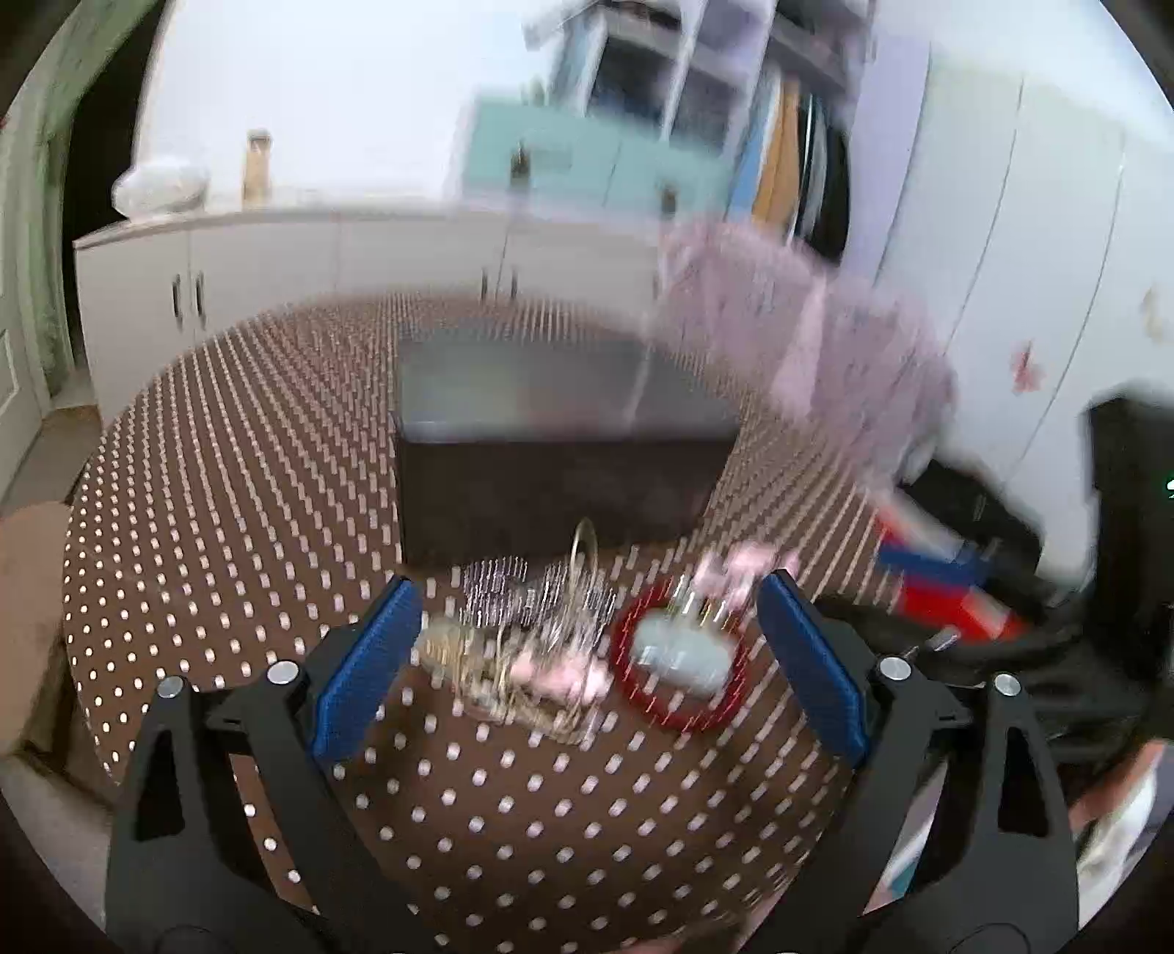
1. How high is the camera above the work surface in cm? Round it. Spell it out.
fourteen centimetres
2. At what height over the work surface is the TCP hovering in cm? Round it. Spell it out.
five centimetres
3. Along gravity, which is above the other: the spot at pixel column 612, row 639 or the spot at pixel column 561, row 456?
the spot at pixel column 561, row 456
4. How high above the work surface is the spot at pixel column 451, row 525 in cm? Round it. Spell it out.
three centimetres
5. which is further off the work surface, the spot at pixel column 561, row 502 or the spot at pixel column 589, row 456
the spot at pixel column 589, row 456
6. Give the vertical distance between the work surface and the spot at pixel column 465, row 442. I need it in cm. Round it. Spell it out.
six centimetres
